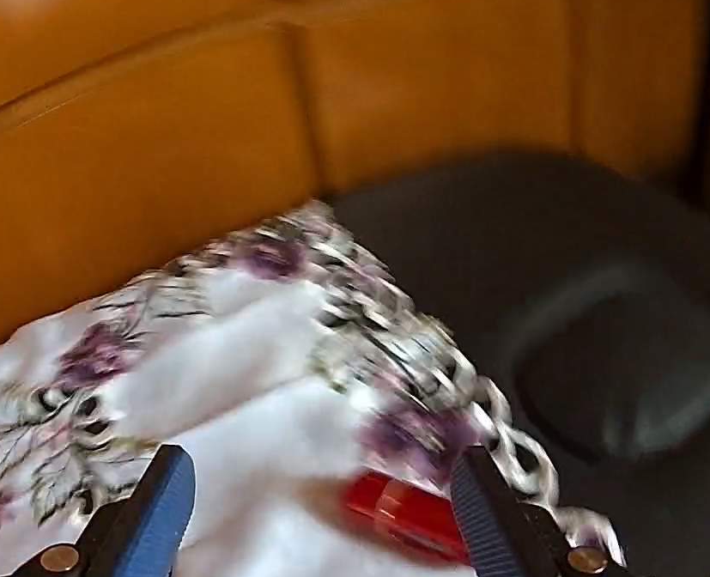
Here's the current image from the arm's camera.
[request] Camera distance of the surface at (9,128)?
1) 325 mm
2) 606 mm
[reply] 1) 325 mm
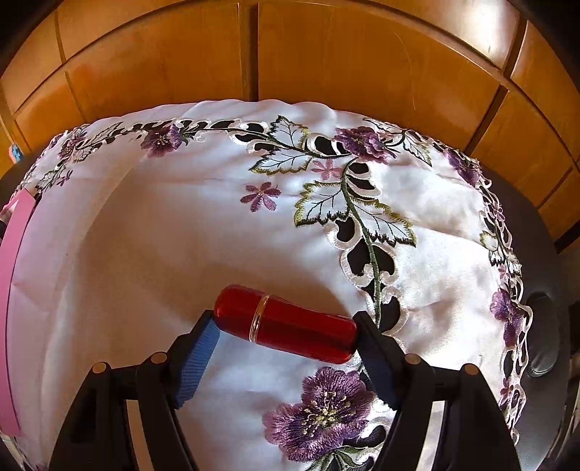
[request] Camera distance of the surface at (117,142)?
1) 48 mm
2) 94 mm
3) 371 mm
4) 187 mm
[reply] 4) 187 mm
